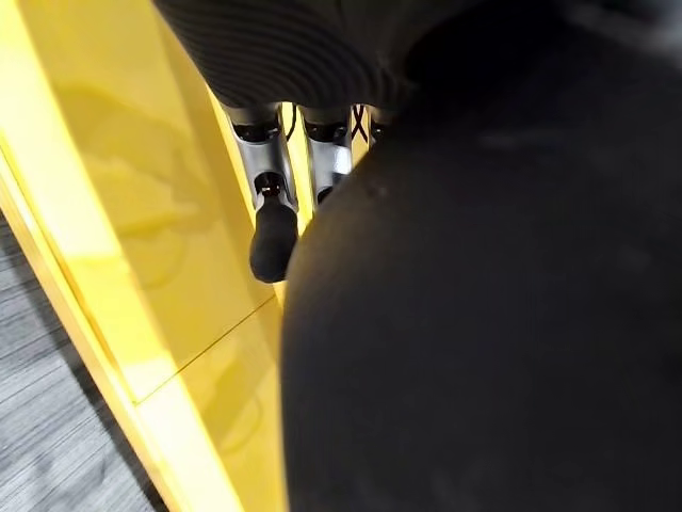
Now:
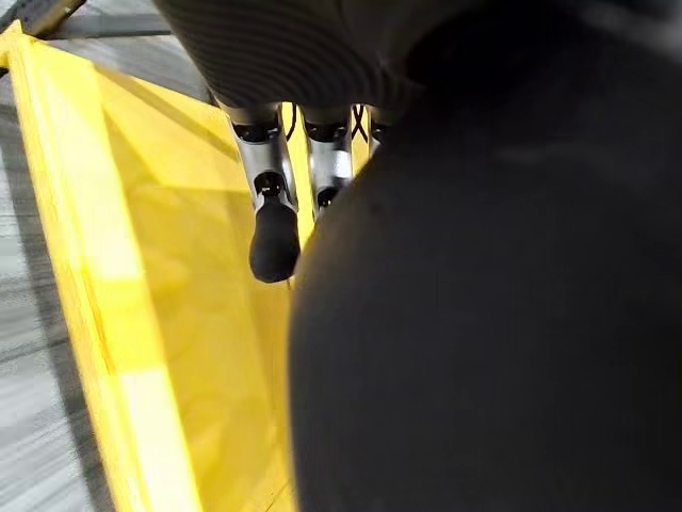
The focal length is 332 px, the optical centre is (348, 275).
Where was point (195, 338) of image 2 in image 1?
[116, 144]
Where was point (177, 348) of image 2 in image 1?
[92, 150]
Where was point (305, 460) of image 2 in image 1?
on the gripper
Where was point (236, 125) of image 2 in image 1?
on the gripper
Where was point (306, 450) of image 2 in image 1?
on the gripper
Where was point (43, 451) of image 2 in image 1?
out of view
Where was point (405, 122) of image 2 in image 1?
on the gripper
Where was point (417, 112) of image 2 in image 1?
on the gripper
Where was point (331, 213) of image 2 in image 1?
on the gripper
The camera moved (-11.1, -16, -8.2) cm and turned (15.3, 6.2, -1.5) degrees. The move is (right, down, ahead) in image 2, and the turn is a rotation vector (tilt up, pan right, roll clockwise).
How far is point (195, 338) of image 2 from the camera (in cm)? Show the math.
Match in image 1: (116, 144)
Lens distortion: small
Without the rotation = (116, 144) rotated by (-15.3, -6.2, 1.5) degrees = (80, 226)
Shift in x = 80 − 195 = -115 px
Pixels from centre = 80 − 348 = -268 px
Depth = (focal length × move right − pixels from centre × move ahead) / shift = (332 × (-11.1) − (-268) × (-8.2)) / (-115) = (-3685.2 − 2197.6) / (-115) = -5882.8 / (-115) = 51.2 cm
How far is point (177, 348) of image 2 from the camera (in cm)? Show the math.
Match in image 1: (92, 150)
Lens distortion: small
Without the rotation = (92, 150) rotated by (-15.3, -6.2, 1.5) degrees = (52, 230)
Shift in x = 52 − 177 = -125 px
Pixels from centre = 52 − 348 = -296 px
Depth = (focal length × move right − pixels from centre × move ahead) / shift = (332 × (-11.1) − (-296) × (-8.2)) / (-125) = (-3685.2 − 2427.2) / (-125) = -6112.4 / (-125) = 48.9 cm
